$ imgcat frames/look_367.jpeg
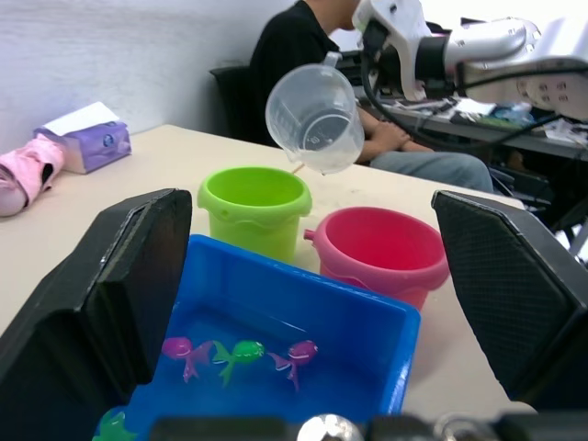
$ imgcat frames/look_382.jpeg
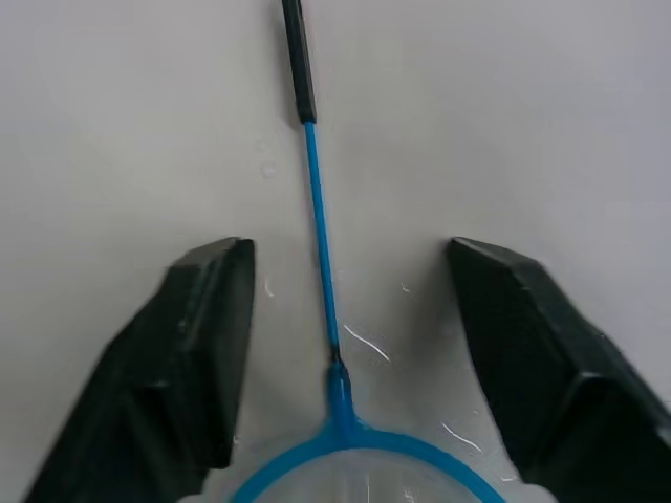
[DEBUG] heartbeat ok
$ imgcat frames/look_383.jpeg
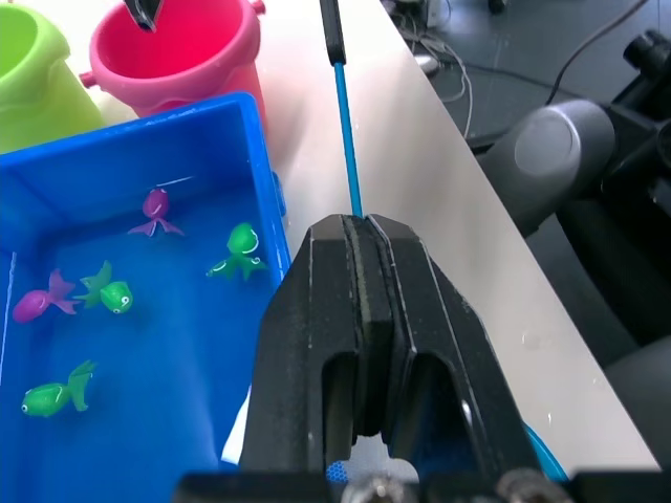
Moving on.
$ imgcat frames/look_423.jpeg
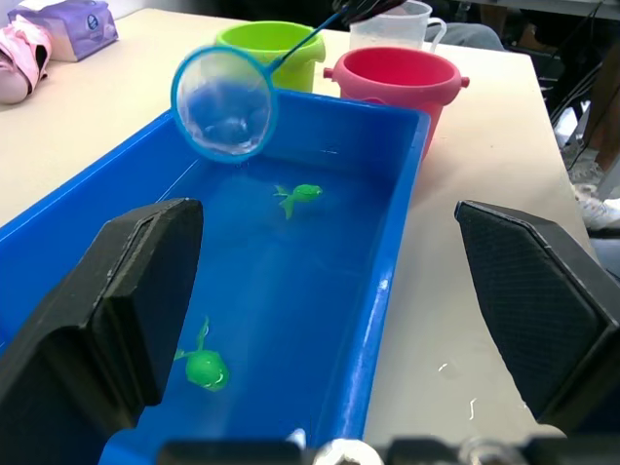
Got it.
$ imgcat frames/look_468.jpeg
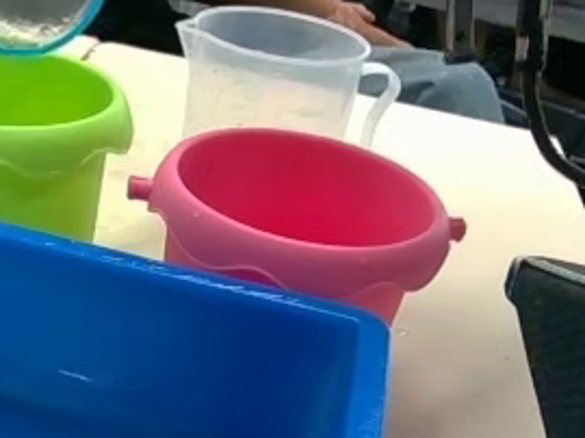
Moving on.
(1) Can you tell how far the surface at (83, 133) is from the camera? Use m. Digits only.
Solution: 0.34
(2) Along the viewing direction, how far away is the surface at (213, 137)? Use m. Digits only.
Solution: 0.36
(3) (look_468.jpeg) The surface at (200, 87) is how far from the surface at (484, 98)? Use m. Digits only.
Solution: 0.53
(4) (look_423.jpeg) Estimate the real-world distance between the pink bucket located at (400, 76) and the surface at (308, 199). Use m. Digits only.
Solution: 0.18
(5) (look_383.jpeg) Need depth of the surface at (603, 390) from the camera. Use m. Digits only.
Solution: 0.23
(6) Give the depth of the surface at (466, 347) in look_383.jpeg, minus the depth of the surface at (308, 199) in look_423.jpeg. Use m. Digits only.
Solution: -0.25
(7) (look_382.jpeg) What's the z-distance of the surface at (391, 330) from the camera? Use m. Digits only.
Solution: 0.10
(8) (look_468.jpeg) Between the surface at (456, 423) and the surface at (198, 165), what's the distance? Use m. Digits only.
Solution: 0.16
